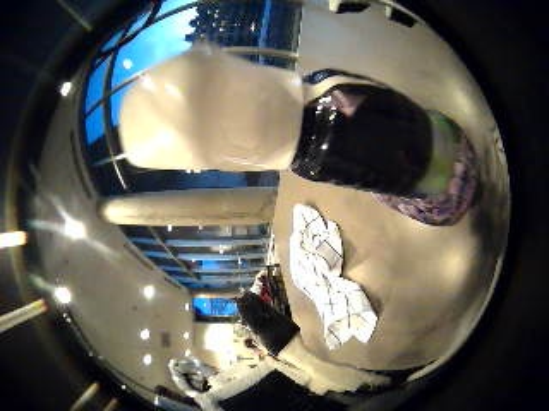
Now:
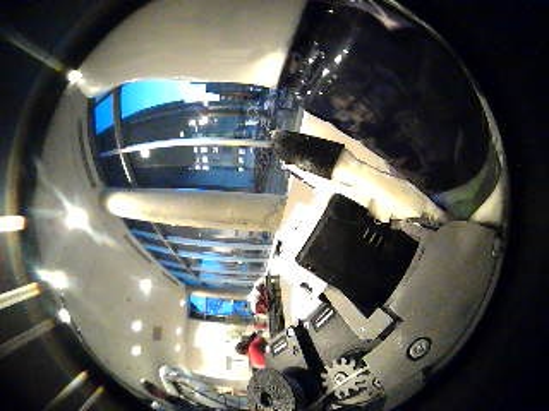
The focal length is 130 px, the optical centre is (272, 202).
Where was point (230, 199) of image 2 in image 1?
[225, 194]
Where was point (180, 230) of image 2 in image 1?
[179, 233]
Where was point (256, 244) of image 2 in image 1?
[254, 238]
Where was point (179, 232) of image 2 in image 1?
[177, 235]
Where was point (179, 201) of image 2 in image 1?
[174, 201]
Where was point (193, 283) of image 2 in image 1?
[195, 286]
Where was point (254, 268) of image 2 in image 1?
[255, 263]
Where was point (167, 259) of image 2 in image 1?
[167, 264]
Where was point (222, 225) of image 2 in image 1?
[219, 220]
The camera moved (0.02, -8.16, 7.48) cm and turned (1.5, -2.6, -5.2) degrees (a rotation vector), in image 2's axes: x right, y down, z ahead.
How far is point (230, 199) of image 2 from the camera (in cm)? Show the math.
In image 1: (225, 194)
Lens distortion: small
Without the rotation = (225, 194) rotated by (-1.5, 2.6, 5.2) degrees = (232, 194)
Disparity in y = 194 - 199 = -5 px, too small to triangulate
Depth by eye ~ 175.2 cm
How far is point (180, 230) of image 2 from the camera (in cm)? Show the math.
In image 1: (179, 233)
Lens distortion: too large to triangulate
Depth by eye ~ 327.3 cm
